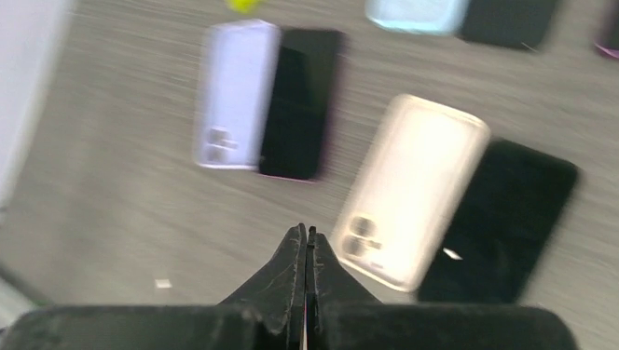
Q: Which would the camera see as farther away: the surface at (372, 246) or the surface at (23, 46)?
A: surface at (23, 46)
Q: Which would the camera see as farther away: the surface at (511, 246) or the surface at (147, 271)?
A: surface at (147, 271)
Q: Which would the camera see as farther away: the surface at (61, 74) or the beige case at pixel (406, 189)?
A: surface at (61, 74)
